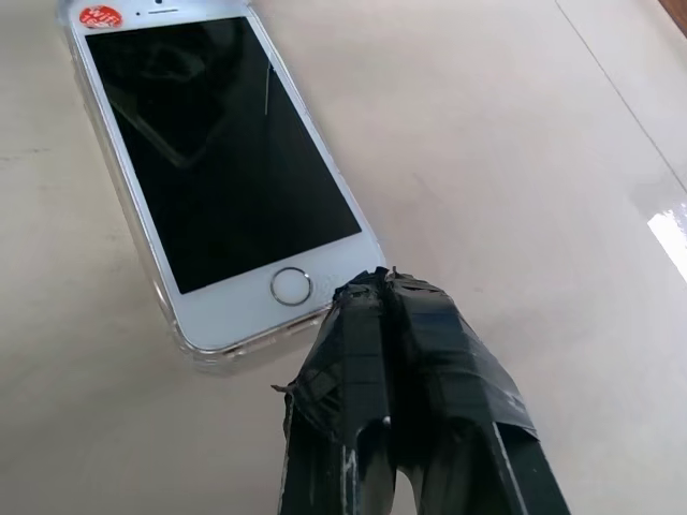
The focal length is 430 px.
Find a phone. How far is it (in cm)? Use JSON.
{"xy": [280, 241], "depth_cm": 11.9}
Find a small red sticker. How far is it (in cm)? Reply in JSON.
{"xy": [101, 20], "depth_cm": 13.3}
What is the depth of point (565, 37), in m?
0.209
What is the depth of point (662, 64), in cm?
22.2
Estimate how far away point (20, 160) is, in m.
0.117
